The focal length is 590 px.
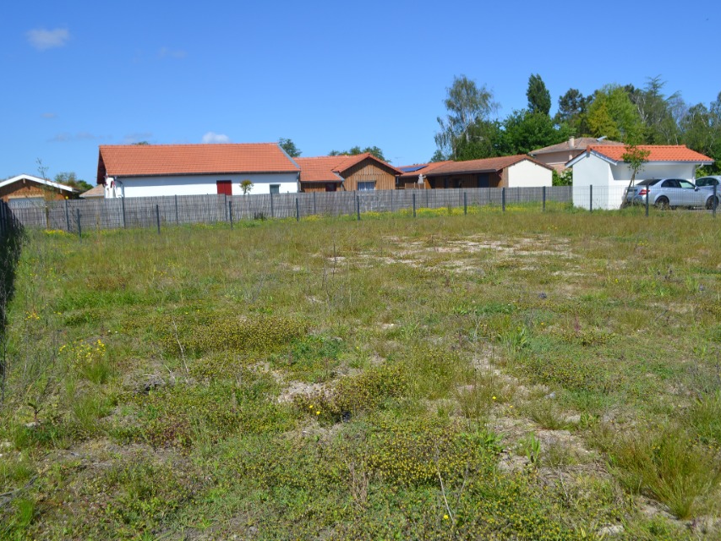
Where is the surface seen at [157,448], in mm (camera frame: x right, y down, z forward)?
(-1392, 1221, 4072)

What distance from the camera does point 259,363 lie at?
19.1 ft

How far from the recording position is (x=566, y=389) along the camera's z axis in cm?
479

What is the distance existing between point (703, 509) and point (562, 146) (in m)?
51.4

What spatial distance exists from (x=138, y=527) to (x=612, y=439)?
289cm

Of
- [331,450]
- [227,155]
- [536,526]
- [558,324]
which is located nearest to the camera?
[536,526]

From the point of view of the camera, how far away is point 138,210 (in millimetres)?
25923

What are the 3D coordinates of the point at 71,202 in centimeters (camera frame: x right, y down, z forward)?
(-1164, -274, 2392)

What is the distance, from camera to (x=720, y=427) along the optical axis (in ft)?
12.6

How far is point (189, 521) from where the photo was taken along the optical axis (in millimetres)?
3178

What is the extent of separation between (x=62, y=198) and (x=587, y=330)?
151 ft

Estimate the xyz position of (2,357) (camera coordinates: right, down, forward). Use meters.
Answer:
(-3.34, 0.82, 5.55)

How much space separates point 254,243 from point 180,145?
23.3 m

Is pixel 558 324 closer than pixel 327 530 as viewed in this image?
No

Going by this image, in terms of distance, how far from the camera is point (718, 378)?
438cm

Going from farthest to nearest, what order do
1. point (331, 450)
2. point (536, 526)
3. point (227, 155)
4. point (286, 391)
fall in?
point (227, 155) > point (286, 391) > point (331, 450) > point (536, 526)

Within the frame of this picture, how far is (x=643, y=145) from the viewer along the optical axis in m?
31.6

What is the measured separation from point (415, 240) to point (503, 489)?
13.7 meters

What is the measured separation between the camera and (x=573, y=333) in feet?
20.5

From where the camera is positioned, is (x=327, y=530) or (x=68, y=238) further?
(x=68, y=238)

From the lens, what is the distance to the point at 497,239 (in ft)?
54.1

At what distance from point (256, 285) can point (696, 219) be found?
15.4 m
